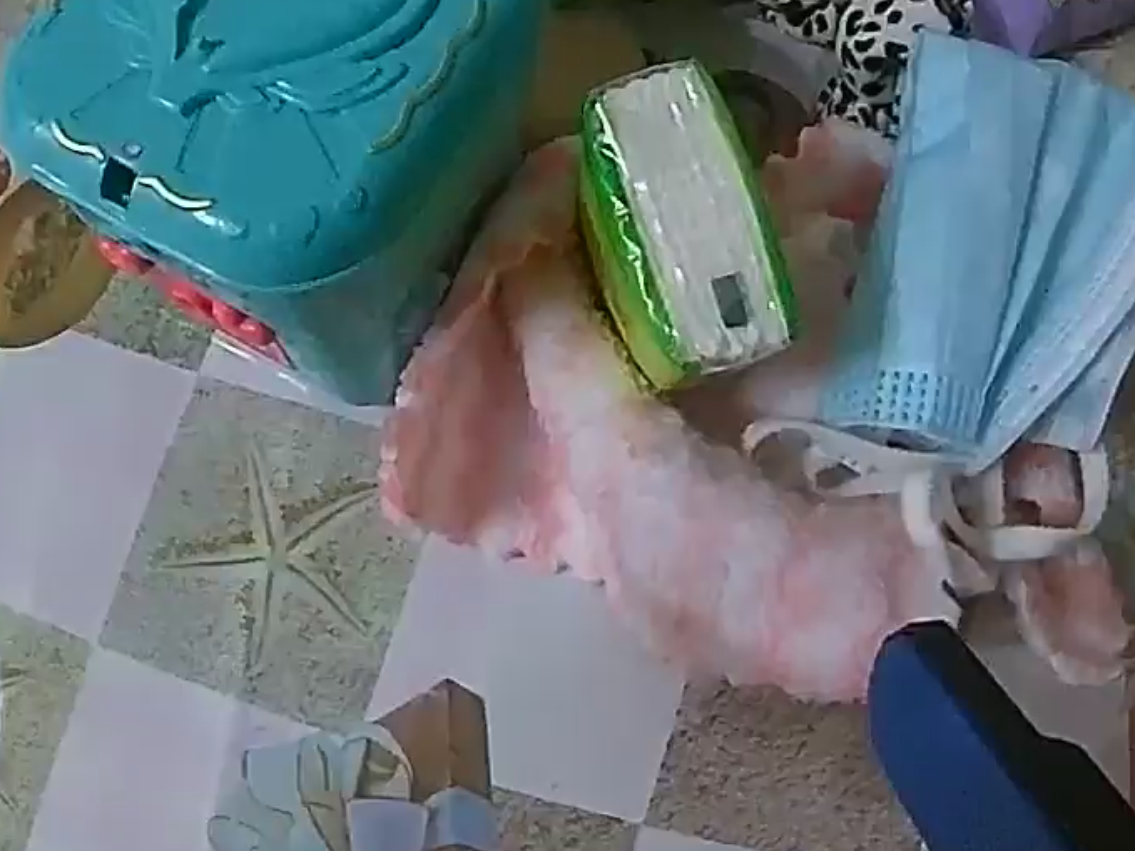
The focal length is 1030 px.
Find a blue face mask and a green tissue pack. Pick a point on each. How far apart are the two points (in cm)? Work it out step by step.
Blue face mask: pixel (1018, 259), depth ≈ 17.0 cm
Green tissue pack: pixel (684, 229), depth ≈ 15.2 cm
Difference across the image ≈ 7.2 cm
Depth difference = 17.0 - 15.2 = 1.8 cm
Straight-line distance = sqrt(difference across the image^2 + depth difference^2) = sqrt(7.2^2 + 1.8^2) = 7.4 cm
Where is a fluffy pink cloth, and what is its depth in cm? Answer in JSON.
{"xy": [669, 504], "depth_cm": 17.1}
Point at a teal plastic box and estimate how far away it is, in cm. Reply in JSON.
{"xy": [269, 89], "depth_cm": 15.5}
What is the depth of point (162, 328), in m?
0.237
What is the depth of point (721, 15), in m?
0.257
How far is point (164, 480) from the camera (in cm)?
22.4
